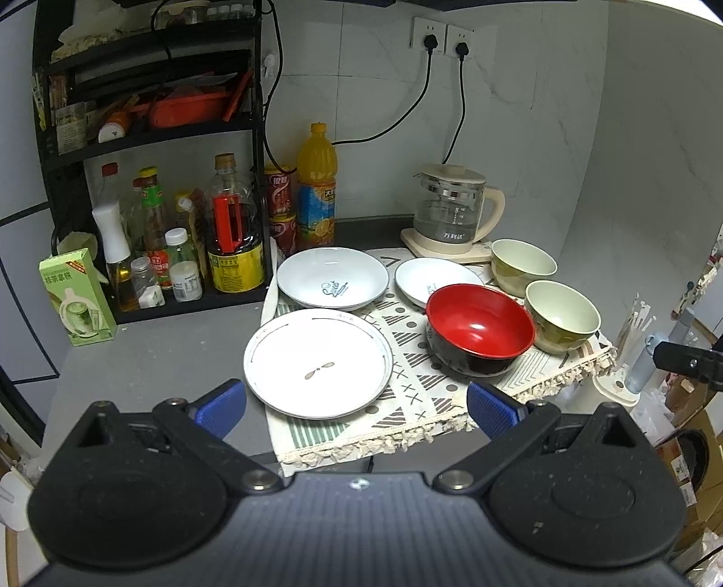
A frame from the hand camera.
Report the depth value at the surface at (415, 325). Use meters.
0.56
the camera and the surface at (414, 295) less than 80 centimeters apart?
yep
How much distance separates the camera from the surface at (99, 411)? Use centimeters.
7
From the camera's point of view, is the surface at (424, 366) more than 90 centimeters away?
nope
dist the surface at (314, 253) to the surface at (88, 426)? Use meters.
0.62
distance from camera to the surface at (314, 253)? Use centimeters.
67
